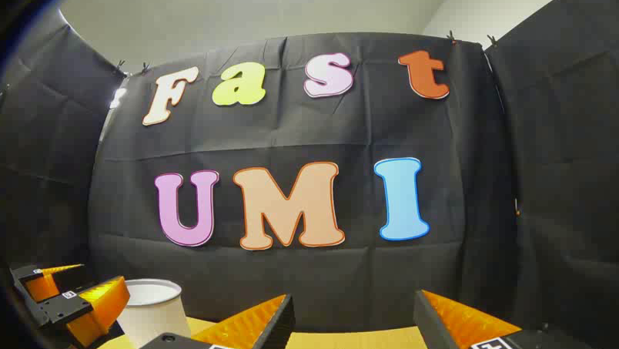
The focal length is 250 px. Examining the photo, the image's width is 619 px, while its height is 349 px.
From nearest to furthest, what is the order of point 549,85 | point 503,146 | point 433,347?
point 433,347 < point 549,85 < point 503,146

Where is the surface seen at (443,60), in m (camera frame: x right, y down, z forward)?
(0.488, -0.512, 0.748)

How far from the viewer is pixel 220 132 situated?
75.5 centimetres

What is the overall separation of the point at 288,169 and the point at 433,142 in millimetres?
456

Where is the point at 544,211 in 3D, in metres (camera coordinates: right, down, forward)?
(0.702, 0.118, 0.481)

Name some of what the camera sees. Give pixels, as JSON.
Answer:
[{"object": "bin", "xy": [151, 313]}]

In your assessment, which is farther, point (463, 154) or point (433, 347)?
point (463, 154)

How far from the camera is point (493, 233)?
0.605m

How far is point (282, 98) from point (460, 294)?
922 mm

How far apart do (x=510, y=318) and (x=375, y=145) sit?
0.872 metres

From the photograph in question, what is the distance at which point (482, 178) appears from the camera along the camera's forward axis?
0.640 m

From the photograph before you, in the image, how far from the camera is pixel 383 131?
0.714m

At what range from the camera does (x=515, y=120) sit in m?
0.617

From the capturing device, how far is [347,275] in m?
0.643

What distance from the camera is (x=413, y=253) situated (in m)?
0.633

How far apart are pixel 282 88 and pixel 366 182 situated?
44.3 centimetres

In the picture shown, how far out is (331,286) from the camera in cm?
64.2
